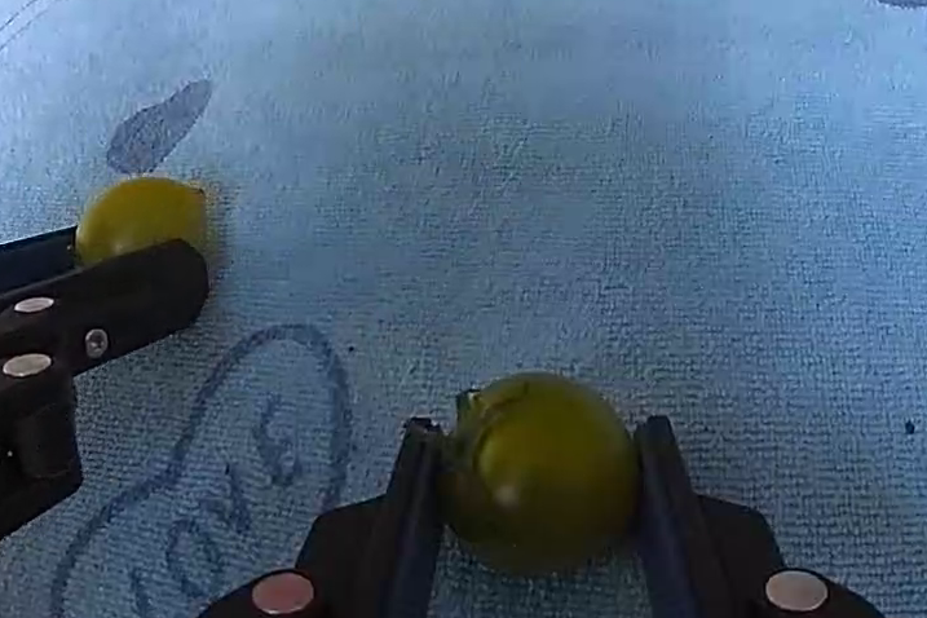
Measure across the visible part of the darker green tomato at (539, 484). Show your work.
Physical span ≈ 3.0 cm
Opposite edges: (539, 372), (539, 574)
Span in the image = 574 − 372 = 202 px
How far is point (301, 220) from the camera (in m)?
0.179
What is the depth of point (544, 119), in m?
0.186
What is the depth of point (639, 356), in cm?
14.1
